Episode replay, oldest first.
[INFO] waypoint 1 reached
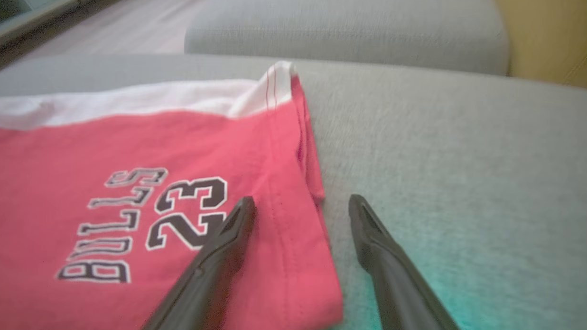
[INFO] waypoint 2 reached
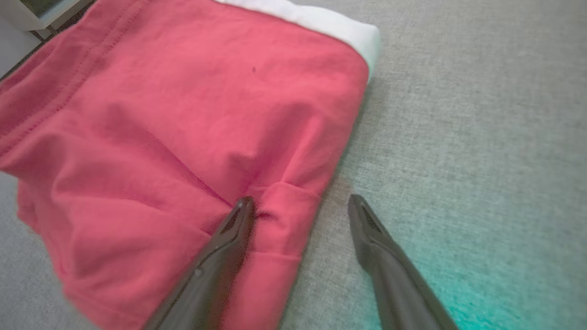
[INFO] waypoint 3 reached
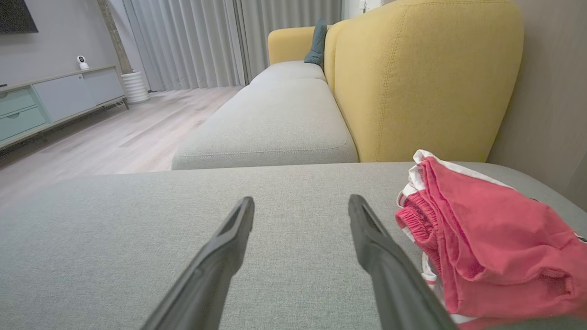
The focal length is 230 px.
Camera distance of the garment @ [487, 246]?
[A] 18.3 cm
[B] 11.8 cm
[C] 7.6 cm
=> [A] 18.3 cm
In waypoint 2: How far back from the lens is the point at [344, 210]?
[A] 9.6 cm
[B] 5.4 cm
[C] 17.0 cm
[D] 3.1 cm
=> [A] 9.6 cm
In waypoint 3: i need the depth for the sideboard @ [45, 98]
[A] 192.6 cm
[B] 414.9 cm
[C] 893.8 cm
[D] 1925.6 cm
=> [A] 192.6 cm
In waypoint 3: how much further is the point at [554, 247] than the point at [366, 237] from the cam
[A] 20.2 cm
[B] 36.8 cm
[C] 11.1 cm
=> [C] 11.1 cm
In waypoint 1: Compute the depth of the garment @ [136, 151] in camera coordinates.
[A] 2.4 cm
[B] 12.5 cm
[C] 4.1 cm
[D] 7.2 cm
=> [B] 12.5 cm
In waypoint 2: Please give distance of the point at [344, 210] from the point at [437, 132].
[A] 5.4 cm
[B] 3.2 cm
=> [A] 5.4 cm
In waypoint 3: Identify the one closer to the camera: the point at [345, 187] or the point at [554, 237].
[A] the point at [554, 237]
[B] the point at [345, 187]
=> [A] the point at [554, 237]
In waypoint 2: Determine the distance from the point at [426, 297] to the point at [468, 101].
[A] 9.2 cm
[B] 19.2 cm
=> [A] 9.2 cm
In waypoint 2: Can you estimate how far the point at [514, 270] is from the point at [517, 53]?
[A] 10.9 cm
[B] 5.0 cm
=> [A] 10.9 cm
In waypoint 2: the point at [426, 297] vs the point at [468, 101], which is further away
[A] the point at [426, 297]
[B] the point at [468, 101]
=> [B] the point at [468, 101]
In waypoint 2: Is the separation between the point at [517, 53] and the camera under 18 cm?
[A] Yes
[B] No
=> [A] Yes
